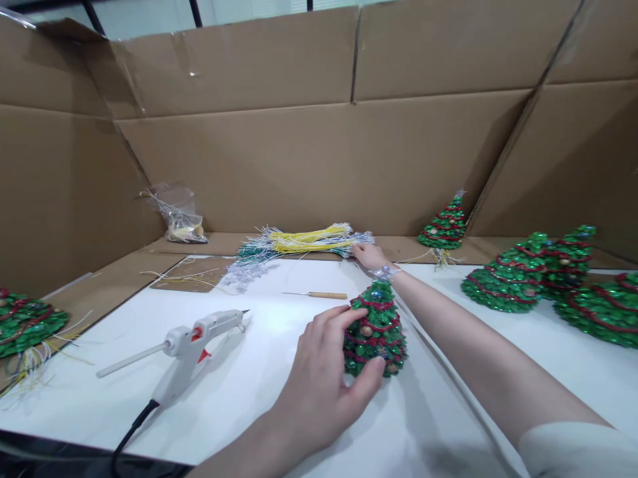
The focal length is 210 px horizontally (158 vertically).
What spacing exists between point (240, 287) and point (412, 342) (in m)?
0.320

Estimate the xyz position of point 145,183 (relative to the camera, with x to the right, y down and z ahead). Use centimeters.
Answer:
(-53.2, -22.6, 57.8)

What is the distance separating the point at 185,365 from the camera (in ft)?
0.743

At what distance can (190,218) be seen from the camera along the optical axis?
0.615 m

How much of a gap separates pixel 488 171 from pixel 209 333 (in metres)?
0.740

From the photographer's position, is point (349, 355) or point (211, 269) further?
point (211, 269)

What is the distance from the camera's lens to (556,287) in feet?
1.338

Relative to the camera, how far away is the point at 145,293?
38.9 centimetres

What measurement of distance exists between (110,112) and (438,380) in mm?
950

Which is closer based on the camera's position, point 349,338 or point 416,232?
point 349,338

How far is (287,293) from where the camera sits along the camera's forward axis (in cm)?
41.1

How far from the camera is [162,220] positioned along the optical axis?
2.096 ft

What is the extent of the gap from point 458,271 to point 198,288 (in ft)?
1.855

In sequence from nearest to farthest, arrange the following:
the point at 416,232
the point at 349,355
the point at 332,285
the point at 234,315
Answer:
the point at 349,355, the point at 234,315, the point at 332,285, the point at 416,232

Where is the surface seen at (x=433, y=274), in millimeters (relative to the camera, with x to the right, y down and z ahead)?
(245, 103, 485)

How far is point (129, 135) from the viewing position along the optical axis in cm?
50.6

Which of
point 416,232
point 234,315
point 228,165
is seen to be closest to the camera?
point 234,315

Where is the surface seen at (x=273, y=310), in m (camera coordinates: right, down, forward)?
(-0.083, 0.170, 0.367)

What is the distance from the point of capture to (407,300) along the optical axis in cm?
31.4

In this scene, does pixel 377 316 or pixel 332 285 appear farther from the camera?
pixel 332 285

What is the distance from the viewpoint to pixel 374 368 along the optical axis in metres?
0.207

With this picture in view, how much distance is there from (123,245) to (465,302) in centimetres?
81.5

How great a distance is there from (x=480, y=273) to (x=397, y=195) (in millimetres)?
308
